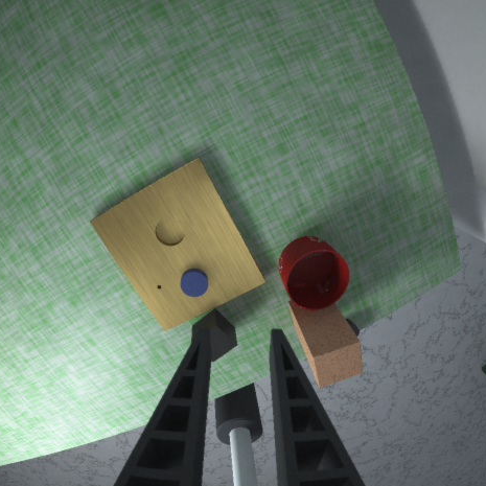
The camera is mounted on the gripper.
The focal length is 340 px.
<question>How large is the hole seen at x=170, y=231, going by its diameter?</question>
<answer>4 cm</answer>
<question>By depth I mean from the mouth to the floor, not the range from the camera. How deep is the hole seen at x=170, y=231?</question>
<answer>1 cm</answer>
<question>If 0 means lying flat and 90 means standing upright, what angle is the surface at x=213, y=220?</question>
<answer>0 deg</answer>
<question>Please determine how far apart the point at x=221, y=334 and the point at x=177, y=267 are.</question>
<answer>11 cm</answer>
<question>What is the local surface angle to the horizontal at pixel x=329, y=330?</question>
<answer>90 deg</answer>
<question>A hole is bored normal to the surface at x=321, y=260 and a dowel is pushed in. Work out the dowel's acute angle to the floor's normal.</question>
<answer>0 deg</answer>
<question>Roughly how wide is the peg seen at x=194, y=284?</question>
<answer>4 cm</answer>
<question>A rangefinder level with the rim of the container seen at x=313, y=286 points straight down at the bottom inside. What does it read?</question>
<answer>6 cm</answer>
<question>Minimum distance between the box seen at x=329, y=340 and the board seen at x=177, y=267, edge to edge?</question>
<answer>5 cm</answer>
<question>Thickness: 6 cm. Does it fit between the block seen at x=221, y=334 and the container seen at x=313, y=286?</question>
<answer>Yes</answer>
